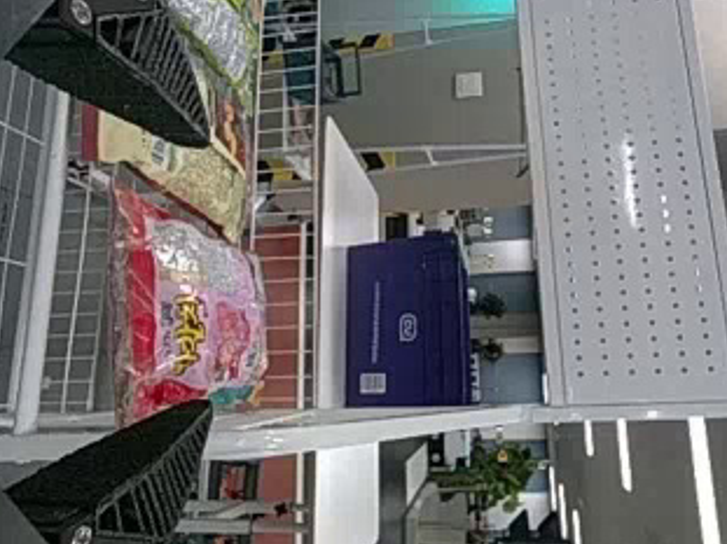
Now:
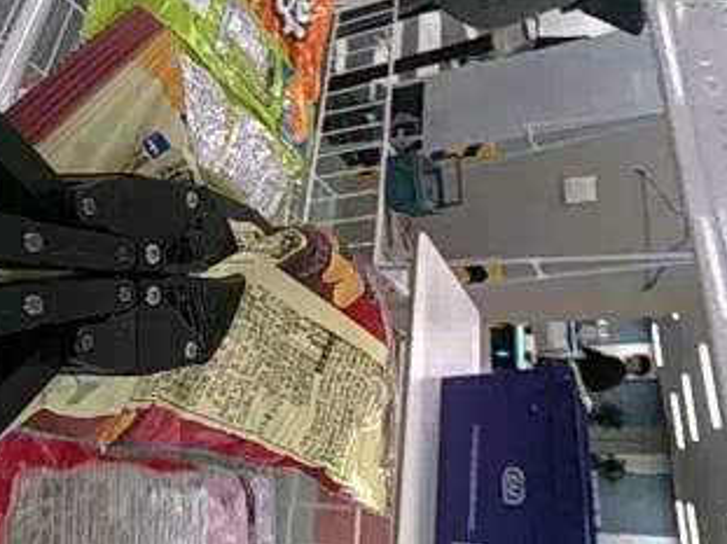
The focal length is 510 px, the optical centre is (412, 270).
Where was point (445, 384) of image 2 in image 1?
[351, 250]
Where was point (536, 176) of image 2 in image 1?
[430, 70]
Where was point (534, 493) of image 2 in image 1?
[423, 331]
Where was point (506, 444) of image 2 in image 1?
[401, 295]
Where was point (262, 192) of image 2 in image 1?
[234, 61]
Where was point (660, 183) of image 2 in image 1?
hidden
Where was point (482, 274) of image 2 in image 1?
[380, 164]
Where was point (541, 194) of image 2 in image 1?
[434, 88]
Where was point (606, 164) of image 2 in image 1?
[490, 62]
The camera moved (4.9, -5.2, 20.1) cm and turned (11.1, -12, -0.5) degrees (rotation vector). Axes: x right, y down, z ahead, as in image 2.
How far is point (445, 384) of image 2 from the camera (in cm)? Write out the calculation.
Match in image 1: (351, 250)
Lens distortion: small
With the camera's turn undone = (351, 250) rotated by (-11.1, 12, 0.5) degrees = (458, 350)
Disparity in y = 350 − 384 = -34 px
Pixels from centre = 350 − 270 = 80 px
Depth = (focal length × move down − pixels from centre × move ahead) / disparity = (510 × (-5.2) − 80 × 20.1) / (-34) = (-2652 − 1608) / (-34) = -4260 / (-34) = 125.3 cm
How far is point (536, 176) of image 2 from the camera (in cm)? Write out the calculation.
Match in image 1: (430, 70)
Lens distortion: small
With the camera's turn undone = (430, 70) rotated by (-11.1, 12, 0.5) degrees = (537, 174)
Disparity in y = 174 − 176 = -2 px, too small to triangulate
Depth ≈ 231.6 cm
